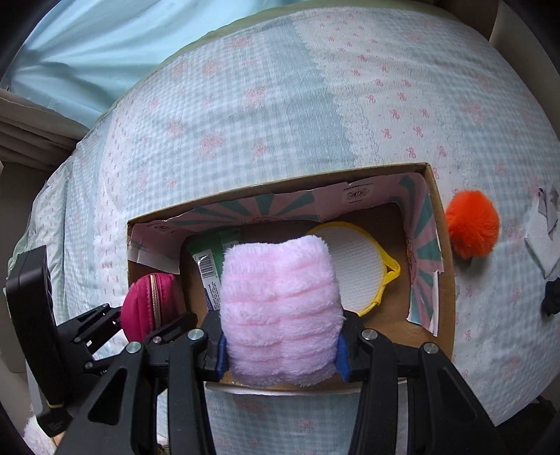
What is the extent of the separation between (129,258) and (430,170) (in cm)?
31.1

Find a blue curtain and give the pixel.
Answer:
(87,52)

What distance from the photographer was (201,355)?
0.069 metres

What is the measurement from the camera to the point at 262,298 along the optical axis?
0.256 feet

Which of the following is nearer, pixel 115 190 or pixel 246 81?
pixel 246 81

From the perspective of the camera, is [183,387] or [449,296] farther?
[449,296]

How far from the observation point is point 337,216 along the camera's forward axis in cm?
22.8

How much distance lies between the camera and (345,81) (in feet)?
0.802

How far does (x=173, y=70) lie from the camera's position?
363mm

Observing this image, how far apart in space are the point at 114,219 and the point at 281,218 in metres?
0.393

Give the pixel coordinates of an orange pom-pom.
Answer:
(472,229)

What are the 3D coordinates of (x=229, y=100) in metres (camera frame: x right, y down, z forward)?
(-0.086, -0.232, 0.301)

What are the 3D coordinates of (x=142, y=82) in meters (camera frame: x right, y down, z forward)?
(-0.400, -0.457, 0.401)

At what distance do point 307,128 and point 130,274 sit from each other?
290 millimetres

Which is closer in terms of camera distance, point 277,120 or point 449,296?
point 449,296

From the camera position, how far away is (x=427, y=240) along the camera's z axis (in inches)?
5.91

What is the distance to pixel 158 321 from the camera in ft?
0.470

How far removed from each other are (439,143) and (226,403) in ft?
1.597

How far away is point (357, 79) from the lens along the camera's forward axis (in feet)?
0.784
